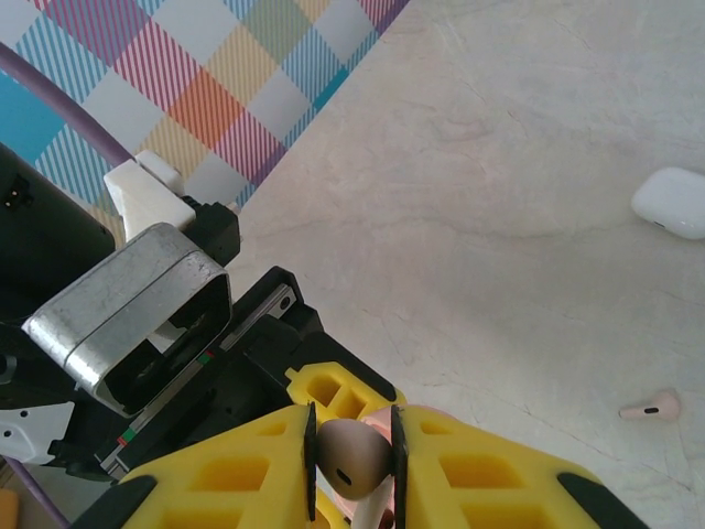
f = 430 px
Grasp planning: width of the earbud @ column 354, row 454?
1.6 centimetres

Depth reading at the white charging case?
31.4 centimetres

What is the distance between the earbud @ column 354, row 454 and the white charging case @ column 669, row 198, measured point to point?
33.9 centimetres

